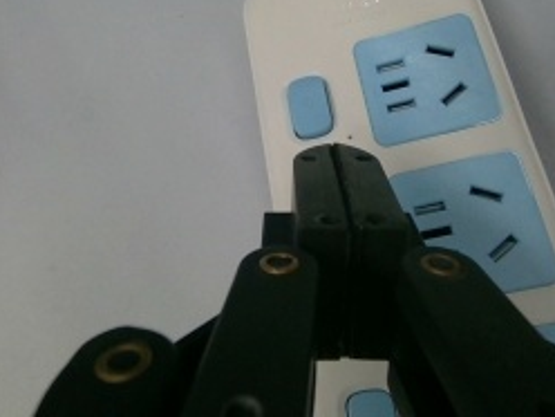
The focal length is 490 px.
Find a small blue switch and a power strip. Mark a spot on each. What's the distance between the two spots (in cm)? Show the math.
Small blue switch: at (309, 106), depth ≈ 14.0 cm
Power strip: at (381, 77), depth ≈ 13.8 cm
Offset across the image ≈ 2.2 cm
Depth offset = 14.0 - 13.8 = 0.2 cm
Distance = sqrt(offset across the image^2 + depth offset^2) = sqrt(2.2^2 + 0.2^2) = 2.2 cm
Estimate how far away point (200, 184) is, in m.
0.175
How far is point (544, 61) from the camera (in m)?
0.158
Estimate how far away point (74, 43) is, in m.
0.211
